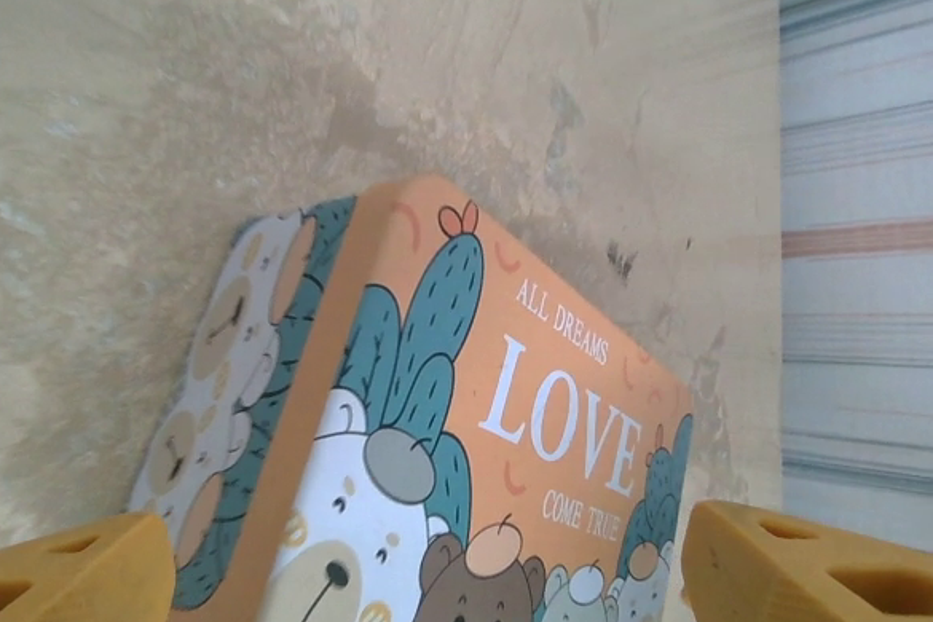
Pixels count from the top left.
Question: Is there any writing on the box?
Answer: Yes, there is.

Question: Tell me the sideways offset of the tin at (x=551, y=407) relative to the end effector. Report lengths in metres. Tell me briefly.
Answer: 0.034 m to the right, more or less.

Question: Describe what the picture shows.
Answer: A box decorated with cartoon bears and cacti sits on a worn, mottled beige surface between two gripper fingers, with a striped surface off to the right.

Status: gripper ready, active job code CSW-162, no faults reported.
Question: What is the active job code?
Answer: The active job code is CSW-162.

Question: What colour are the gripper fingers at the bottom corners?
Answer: The gripper fingers are yellow.

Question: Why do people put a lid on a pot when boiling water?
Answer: A lid keeps the heat in so the water boils faster.

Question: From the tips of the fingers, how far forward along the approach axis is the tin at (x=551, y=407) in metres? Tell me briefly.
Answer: Something like 0.076 m.

